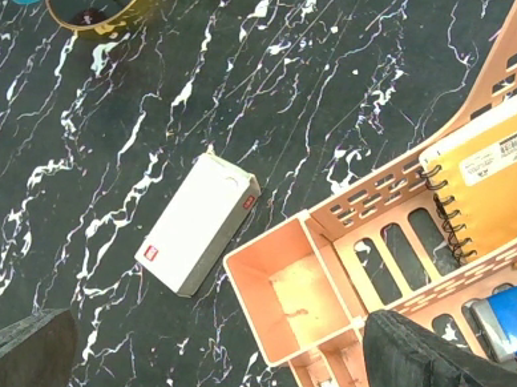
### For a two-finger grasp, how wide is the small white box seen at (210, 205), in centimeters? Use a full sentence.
The breadth of the small white box seen at (210, 205) is about 6.1 centimeters.

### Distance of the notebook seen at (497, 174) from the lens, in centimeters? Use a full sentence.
The distance between the lens and the notebook seen at (497, 174) is 33.0 centimeters.

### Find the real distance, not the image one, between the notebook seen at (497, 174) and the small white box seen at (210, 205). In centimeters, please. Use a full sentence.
Measured point to point, the notebook seen at (497, 174) and the small white box seen at (210, 205) are 21.9 centimeters apart.

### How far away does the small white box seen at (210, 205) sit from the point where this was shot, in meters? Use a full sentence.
The distance between the lens and the small white box seen at (210, 205) is 0.440 meters.

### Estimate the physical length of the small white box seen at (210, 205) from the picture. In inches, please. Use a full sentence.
Physically, the small white box seen at (210, 205) is about 4.6 inches in length.

